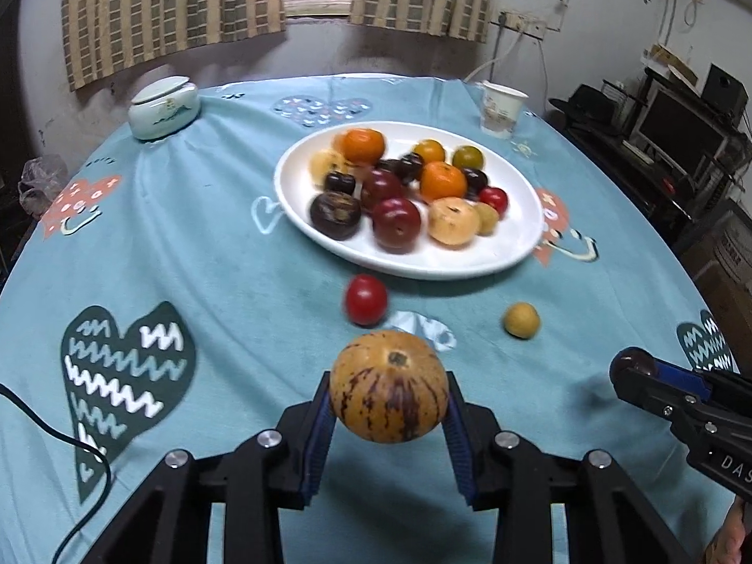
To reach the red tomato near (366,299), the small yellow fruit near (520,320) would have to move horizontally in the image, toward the left.
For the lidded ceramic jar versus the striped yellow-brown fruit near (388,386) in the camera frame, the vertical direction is up.
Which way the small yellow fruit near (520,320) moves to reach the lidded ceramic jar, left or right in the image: left.
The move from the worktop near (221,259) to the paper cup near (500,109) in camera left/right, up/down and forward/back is 31 cm to the right, 26 cm up and 17 cm forward.
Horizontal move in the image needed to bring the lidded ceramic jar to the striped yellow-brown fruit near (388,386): right.
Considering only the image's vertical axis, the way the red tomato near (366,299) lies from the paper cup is down.
